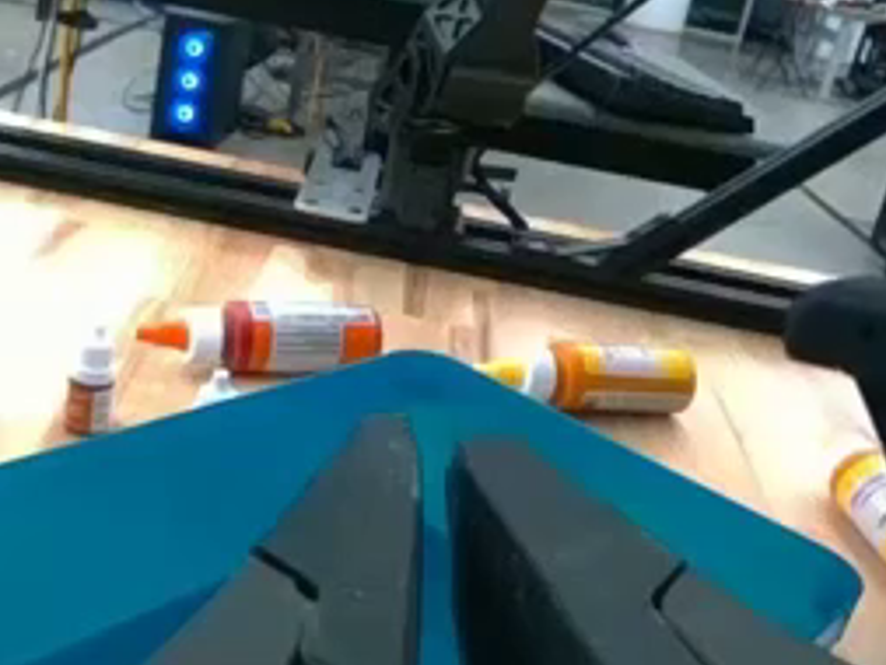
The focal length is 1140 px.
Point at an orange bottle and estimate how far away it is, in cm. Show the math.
Location: (243, 334)
Edge pixels: (138, 337), (379, 337)
Size in pixels = 379 − 138 = 241 px
Physical size ≈ 13.2 cm
Depth = focal length × physical size ÷ size in pixels = 1140 × 13.2 ÷ 241 = 62.4 cm
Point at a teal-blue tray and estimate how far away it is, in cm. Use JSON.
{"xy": [8, 579], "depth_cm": 33.3}
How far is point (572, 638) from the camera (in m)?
0.07
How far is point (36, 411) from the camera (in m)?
0.56
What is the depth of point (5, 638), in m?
0.33
